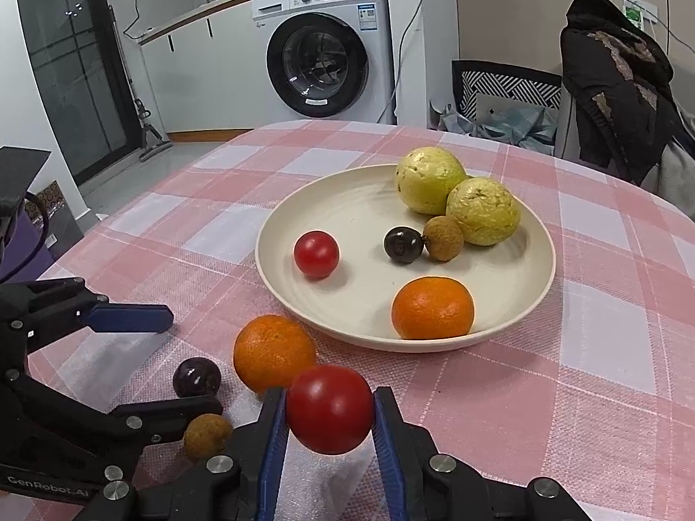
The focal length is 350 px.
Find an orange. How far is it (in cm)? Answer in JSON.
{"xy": [431, 306], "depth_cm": 15.6}
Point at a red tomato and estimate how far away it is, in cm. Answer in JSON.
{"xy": [329, 401], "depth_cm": 10.6}
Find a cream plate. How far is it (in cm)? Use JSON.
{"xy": [355, 206], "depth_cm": 28.2}
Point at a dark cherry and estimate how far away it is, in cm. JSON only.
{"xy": [197, 375], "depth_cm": 16.4}
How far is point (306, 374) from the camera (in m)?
0.12
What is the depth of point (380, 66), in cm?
107.4
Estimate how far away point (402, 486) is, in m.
0.07
